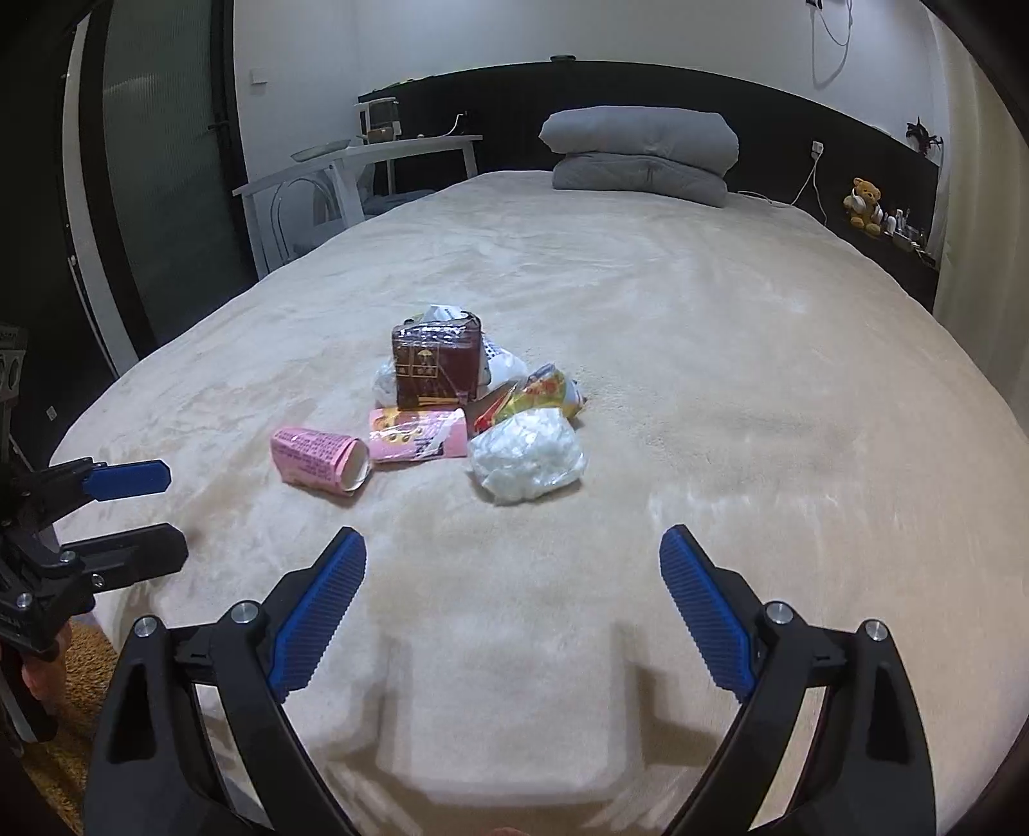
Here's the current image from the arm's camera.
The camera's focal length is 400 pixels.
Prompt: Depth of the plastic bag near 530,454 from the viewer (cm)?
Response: 19.2cm

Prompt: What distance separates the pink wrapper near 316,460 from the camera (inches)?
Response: 8.0in

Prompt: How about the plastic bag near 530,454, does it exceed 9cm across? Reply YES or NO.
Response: NO

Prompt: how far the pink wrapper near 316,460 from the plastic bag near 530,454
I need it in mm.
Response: 120mm

